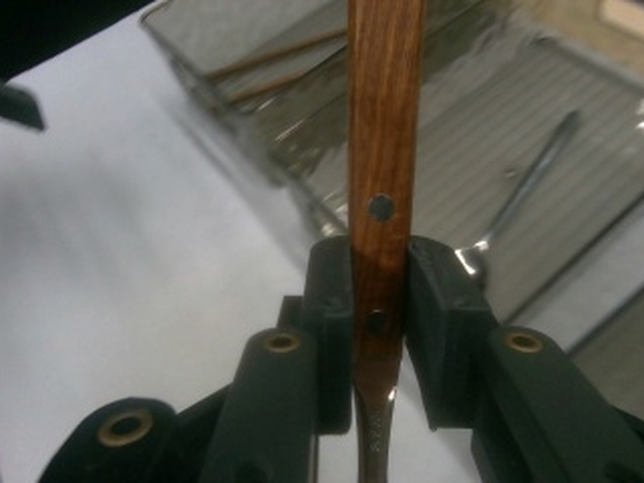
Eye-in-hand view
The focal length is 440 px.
The distance from the camera to the wooden handle near [383, 129] is 79mm.
In the comparison between the spot at pixel [77, 83] and the spot at pixel [592, 220], the closer to the camera is the spot at pixel [592, 220].
By my estimate, the spot at pixel [151, 331] is 289mm from the camera.
The distance from the camera to the spot at pixel [417, 425] comes out to 231mm.
The spot at pixel [367, 407] has a depth from the camera of 93mm.
Between the spot at pixel [260, 429] and the spot at pixel [69, 83], the lens is nearest to the spot at pixel [260, 429].
